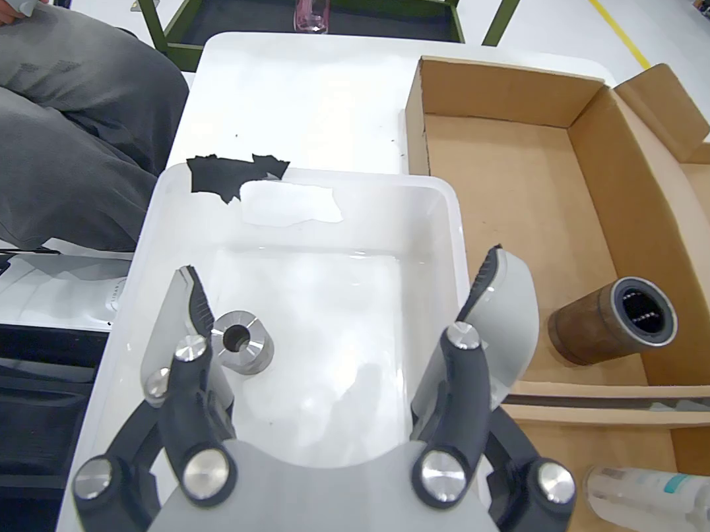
<question>Could a parallel gripper set to 10 centimeters close around the brown bearing?</question>
<answer>Yes.</answer>
<question>Need depth of the brown bearing from the camera. Answer in centimeters.</question>
<answer>20.7 centimeters.</answer>
